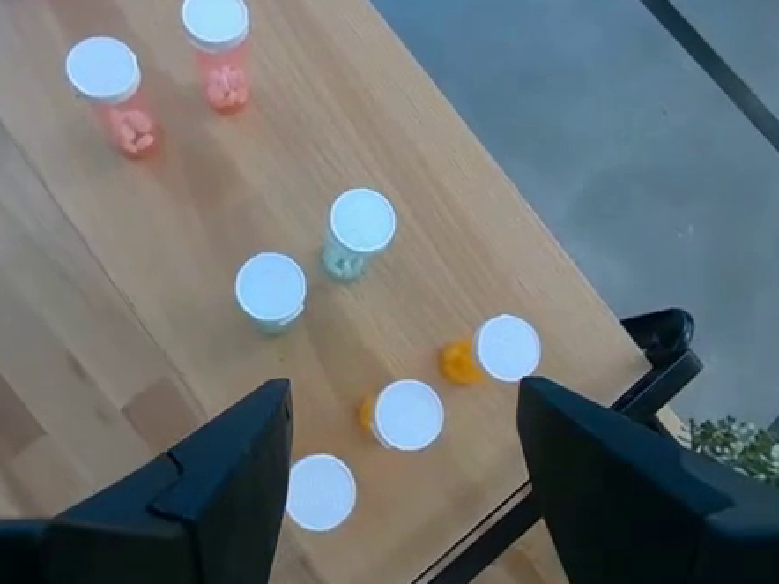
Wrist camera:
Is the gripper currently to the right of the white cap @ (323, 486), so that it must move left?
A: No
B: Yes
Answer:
B: Yes
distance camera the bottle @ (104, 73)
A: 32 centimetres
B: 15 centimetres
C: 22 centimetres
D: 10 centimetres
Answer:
C: 22 centimetres
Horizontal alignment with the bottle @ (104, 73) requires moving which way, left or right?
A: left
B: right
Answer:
A: left
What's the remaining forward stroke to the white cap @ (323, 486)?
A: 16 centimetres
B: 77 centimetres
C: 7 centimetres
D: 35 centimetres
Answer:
C: 7 centimetres
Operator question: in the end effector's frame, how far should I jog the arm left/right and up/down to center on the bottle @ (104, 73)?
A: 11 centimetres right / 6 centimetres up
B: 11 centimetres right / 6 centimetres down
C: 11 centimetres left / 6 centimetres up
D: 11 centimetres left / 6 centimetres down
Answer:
C: 11 centimetres left / 6 centimetres up
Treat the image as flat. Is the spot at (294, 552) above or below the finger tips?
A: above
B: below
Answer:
B: below
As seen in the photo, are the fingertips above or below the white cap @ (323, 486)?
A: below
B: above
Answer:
B: above
